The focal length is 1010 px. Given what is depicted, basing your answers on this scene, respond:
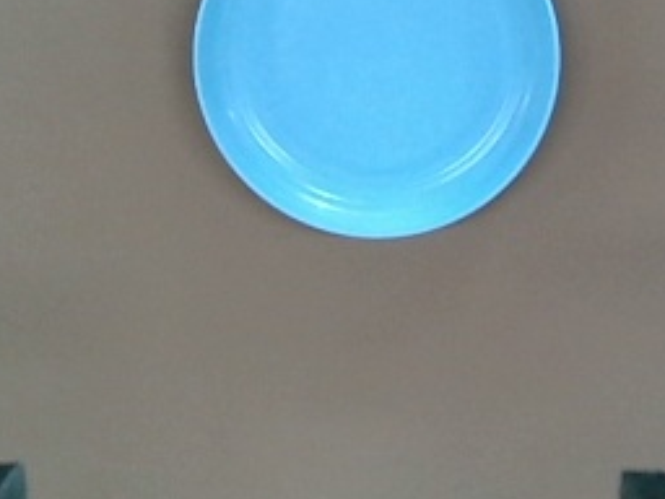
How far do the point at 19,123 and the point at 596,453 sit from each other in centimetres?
40.3

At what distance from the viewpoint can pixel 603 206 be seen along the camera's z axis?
1.912ft

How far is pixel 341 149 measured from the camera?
574 mm

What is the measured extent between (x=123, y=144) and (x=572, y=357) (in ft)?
0.976

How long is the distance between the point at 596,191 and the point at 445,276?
10.2cm

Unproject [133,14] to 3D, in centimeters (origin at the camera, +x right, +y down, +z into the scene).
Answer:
(-11.1, -13.2, 56.0)

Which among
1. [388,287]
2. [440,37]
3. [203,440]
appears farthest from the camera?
[203,440]

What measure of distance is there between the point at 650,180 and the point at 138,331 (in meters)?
0.319

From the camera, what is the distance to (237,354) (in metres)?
0.630

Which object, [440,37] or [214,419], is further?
[214,419]

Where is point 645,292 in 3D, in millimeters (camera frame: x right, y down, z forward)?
(188, 26, 600)

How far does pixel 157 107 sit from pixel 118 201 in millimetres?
62

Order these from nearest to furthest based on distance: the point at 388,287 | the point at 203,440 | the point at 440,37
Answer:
the point at 440,37 → the point at 388,287 → the point at 203,440

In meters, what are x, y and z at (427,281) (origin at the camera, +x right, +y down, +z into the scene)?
(0.057, 0.019, 0.606)

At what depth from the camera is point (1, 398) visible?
650 millimetres

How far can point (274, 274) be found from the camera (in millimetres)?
610

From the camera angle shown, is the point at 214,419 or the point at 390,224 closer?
the point at 390,224

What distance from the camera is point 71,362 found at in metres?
0.638

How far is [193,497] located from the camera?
66.7cm

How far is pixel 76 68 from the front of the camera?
573 mm

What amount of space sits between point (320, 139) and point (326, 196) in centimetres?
3.3

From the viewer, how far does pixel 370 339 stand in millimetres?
621
